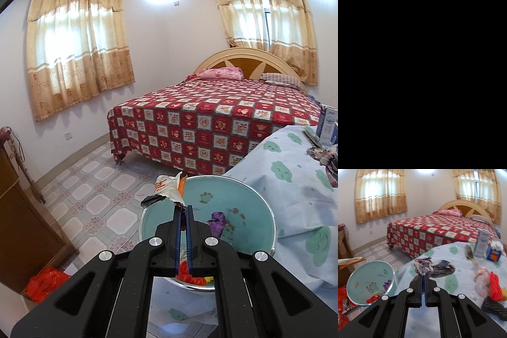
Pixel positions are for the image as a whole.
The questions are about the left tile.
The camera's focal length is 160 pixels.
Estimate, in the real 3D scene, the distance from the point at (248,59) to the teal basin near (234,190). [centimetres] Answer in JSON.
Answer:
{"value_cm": 259.4}
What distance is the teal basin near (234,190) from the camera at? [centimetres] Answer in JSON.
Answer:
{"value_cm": 30.2}
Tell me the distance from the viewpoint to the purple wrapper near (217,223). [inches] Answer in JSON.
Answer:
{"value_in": 13.1}
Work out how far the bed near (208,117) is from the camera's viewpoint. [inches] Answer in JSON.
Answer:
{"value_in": 30.5}
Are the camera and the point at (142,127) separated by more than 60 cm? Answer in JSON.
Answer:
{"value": true}
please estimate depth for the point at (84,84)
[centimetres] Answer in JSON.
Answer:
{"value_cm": 157.7}
